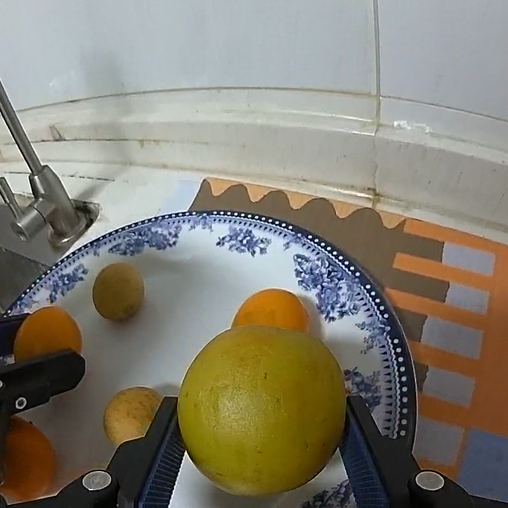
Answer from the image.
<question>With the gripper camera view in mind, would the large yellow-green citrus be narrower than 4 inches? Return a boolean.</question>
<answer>True</answer>
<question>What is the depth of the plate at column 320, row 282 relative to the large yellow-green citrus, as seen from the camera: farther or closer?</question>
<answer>farther</answer>
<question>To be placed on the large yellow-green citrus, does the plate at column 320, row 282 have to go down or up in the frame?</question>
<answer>down</answer>
